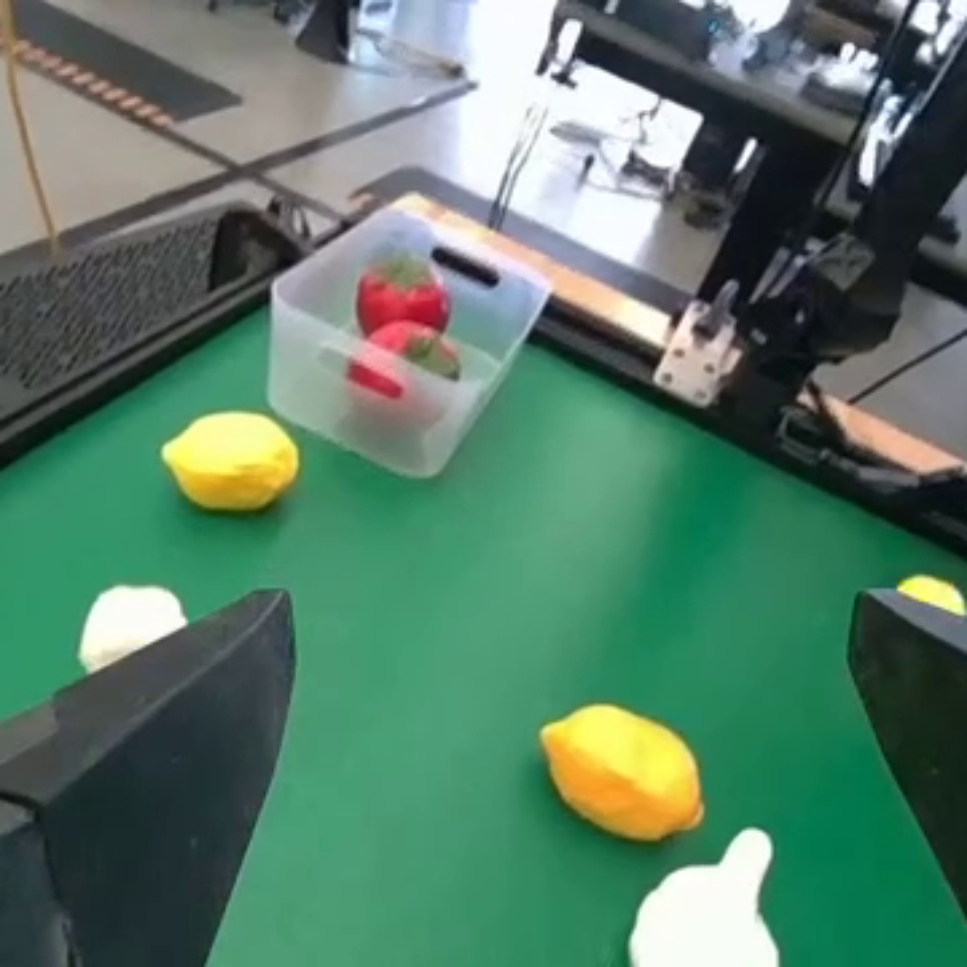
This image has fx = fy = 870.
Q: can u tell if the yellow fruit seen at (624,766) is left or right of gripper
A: The yellow fruit seen at (624,766)? right.
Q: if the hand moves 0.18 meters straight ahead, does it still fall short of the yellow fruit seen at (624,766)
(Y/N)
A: Y
